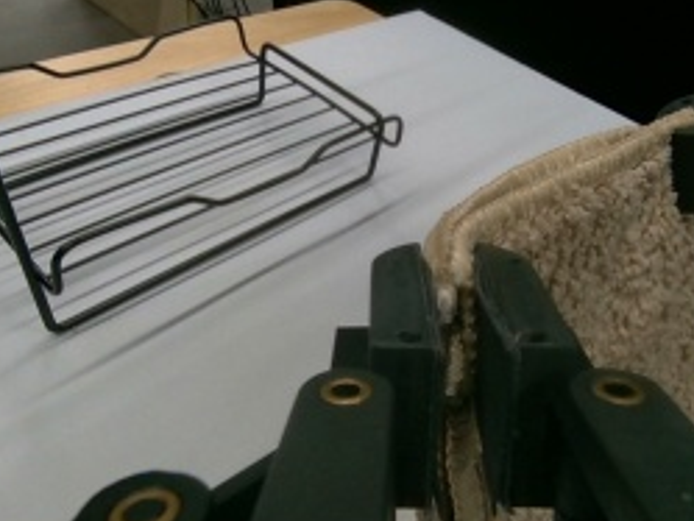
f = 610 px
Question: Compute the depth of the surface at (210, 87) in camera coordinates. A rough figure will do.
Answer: approx. 44cm

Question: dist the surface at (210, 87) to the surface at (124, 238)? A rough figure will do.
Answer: approx. 17cm

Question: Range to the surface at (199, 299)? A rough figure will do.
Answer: approx. 29cm

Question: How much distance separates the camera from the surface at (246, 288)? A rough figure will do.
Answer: approx. 30cm

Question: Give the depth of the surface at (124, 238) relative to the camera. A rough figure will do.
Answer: approx. 31cm

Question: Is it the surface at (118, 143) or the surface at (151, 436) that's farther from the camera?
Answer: the surface at (118, 143)

